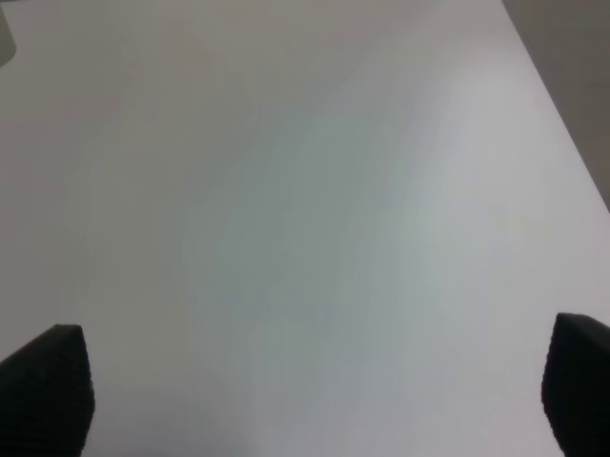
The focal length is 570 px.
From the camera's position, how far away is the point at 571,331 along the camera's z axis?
114 mm

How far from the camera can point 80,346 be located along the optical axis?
0.368ft

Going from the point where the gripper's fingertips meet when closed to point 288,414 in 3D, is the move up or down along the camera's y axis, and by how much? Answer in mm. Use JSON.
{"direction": "down", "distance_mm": 68}

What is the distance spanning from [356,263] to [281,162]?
0.106m

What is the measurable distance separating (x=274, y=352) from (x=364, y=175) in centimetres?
15.7

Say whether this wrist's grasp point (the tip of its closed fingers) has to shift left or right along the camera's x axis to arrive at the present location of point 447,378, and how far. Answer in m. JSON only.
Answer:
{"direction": "right", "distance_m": 0.077}

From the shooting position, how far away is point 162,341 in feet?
1.118

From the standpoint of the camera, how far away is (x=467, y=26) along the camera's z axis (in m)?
0.545

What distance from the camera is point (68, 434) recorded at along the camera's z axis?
107mm

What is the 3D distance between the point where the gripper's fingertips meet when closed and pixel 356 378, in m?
0.214

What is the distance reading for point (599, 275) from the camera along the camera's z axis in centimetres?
37.1

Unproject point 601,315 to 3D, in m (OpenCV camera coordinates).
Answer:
(0.181, 0.051, 0.352)

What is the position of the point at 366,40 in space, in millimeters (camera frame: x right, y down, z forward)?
(58, -177, 532)

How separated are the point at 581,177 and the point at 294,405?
0.889 feet

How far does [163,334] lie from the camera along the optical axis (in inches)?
13.52

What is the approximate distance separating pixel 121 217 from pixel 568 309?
29.7cm

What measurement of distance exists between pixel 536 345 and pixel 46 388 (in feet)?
0.995

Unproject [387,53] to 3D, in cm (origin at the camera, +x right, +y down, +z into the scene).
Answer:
(7.6, -16.0, 51.8)

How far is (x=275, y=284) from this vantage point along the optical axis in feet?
1.200

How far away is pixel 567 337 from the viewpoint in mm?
115

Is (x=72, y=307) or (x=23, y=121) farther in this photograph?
(x=23, y=121)

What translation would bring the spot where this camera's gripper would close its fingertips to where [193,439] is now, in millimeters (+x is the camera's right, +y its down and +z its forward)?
(-63, 79, 185)

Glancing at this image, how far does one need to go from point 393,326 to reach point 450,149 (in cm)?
16.4

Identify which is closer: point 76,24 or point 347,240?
point 347,240
